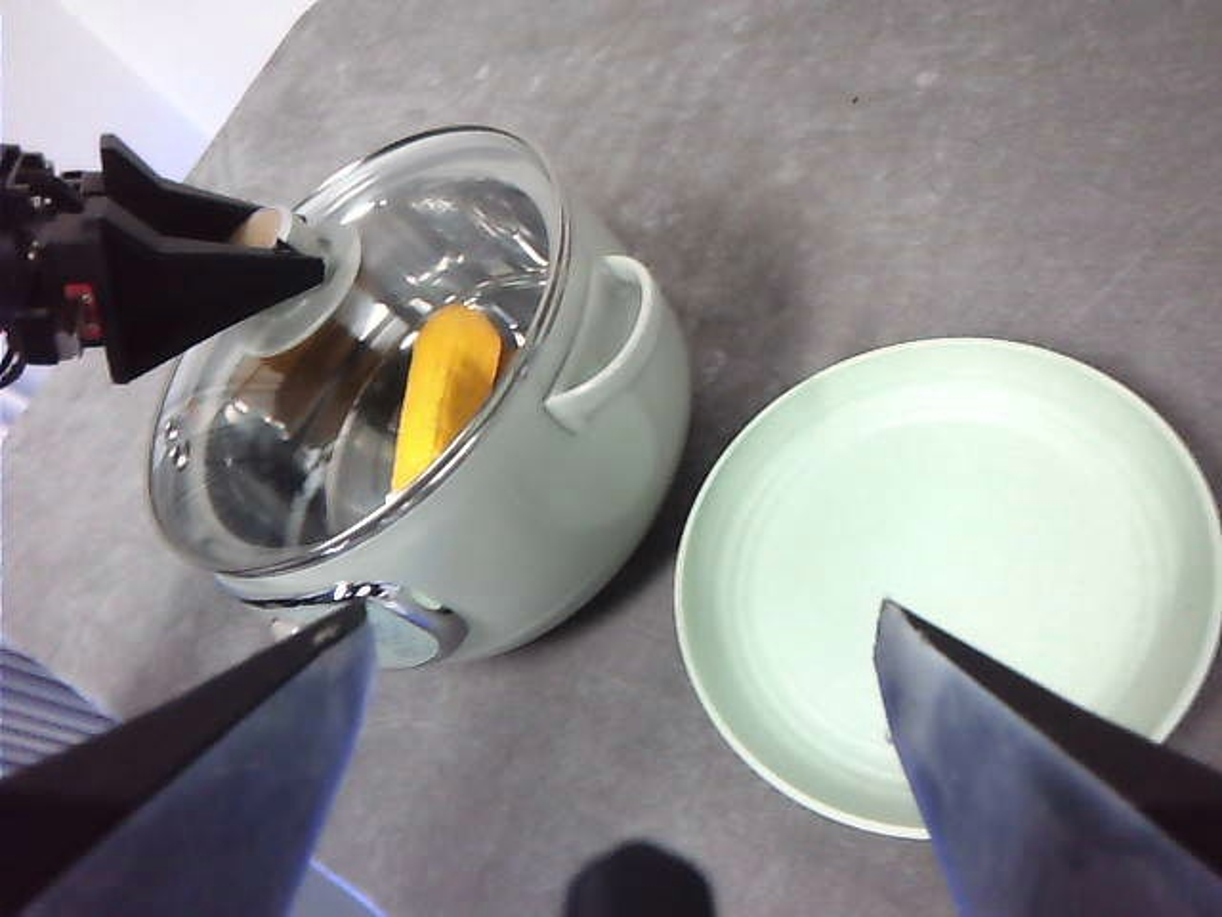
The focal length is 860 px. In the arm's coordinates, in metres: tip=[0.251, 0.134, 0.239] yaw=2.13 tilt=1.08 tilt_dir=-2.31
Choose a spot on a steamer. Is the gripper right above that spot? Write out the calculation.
Steamer: at (571, 480)
Spot straight below the gripper: (912, 897)
Error right in the image ~ -0.094 m
Error up in the image ~ 0.146 m
Image right, in the arm's axes = (cos(yaw), sin(yaw)) = (cos(2.13), sin(2.13)) = (-0.531, 0.848)
Image up, in the arm's axes = (-sin(yaw), cos(yaw)) = (-0.848, -0.531)
Move = error right * image right + error up * image up = -0.094 * (-0.531, 0.848) + 0.146 * (-0.848, -0.531) = (-0.074, -0.157) m
New position = tip + move = (0.251, 0.134) + (-0.074, -0.157) = (0.177, -0.023) m
Length of the move = sqrt((-0.074)**2 + (-0.157)**2) = 0.174 m
Lined up (within 0.02 m)? 0.174 >= 0.02, so no
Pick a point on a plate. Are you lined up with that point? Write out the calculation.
Plate: at (953, 572)
Spot straight below the gripper: (912, 897)
Error right in the image ~ 0.039 m
Error up in the image ~ 0.111 m
Image right, in the arm's axes = (cos(yaw), sin(yaw)) = (cos(2.13), sin(2.13)) = (-0.531, 0.848)
Image up, in the arm's axes = (-sin(yaw), cos(yaw)) = (-0.848, -0.531)
Move = error right * image right + error up * image up = 0.039 * (-0.531, 0.848) + 0.111 * (-0.848, -0.531) = (-0.115, -0.026) m
New position = tip + move = (0.251, 0.134) + (-0.115, -0.026) = (0.136, 0.108) m
Length of the move = sqrt((-0.115)**2 + (-0.026)**2) = 0.118 m
Lined up (within 0.02 m)? 0.118 >= 0.02, so no
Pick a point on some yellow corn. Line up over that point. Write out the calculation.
Yellow corn: at (445, 390)
Spot straight below the gripper: (912, 897)
Error right in the image ~ -0.170 m
Error up in the image ~ 0.224 m
Image right, in the arm's axes = (cos(yaw), sin(yaw)) = (cos(2.13), sin(2.13)) = (-0.531, 0.848)
Image up, in the arm's axes = (-sin(yaw), cos(yaw)) = (-0.848, -0.531)
Move = error right * image right + error up * image up = -0.170 * (-0.531, 0.848) + 0.224 * (-0.848, -0.531) = (-0.100, -0.263) m
New position = tip + move = (0.251, 0.134) + (-0.100, -0.263) = (0.151, -0.129) m
Length of the move = sqrt((-0.100)**2 + (-0.263)**2) = 0.281 m
Lined up before the move (within 0.02 m)? 0.281 >= 0.02, so no
